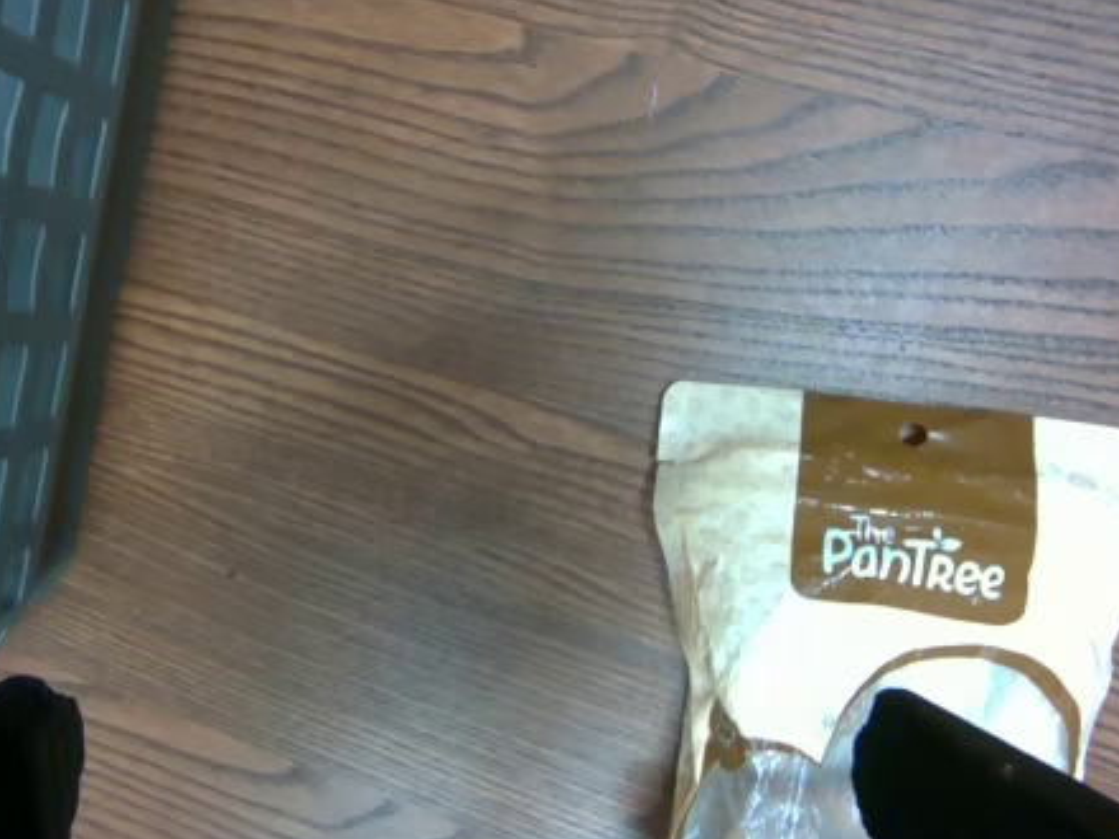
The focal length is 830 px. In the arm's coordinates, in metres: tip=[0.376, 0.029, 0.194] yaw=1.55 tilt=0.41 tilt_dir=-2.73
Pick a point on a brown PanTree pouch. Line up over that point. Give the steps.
Brown PanTree pouch: pixel (921, 547)
Where the gripper would land: (559, 484)
Gap right in the image: about 0.110 m
Gap up in the image: about -0.011 m
Image right, in the arm's axes = (cos(yaw), sin(yaw)) = (cos(1.55), sin(1.55)) = (0.021, 1.000)
Image up, in the arm's axes = (-sin(yaw), cos(yaw)) = (-1.000, 0.021)
Move = gap right * image right + gap up * image up = 0.110 * (0.021, 1.000) + (-0.011) * (-1.000, 0.021) = (0.013, 0.110) m
New position = tip + move = (0.376, 0.029) + (0.013, 0.110) = (0.389, 0.139) m
Length of the move = sqrt(0.013^2 + 0.110^2) = 0.111 m
Lined up already (within 0.02 m)? 0.111 >= 0.02, so no
